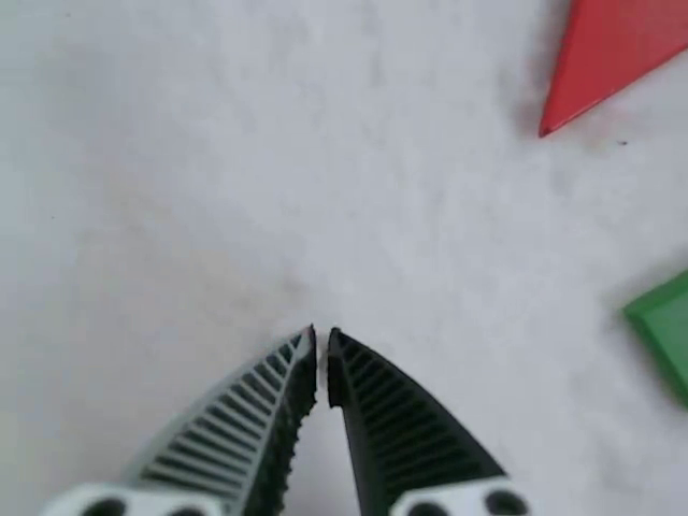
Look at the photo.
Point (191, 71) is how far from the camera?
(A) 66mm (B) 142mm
(B)

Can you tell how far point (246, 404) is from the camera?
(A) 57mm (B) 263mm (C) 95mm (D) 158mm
(C)

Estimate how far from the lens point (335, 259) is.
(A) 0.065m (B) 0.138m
(B)

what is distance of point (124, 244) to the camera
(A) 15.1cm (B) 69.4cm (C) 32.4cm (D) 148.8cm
(A)

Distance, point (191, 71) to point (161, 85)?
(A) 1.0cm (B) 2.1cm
(A)

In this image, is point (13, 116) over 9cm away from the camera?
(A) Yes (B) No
(A)

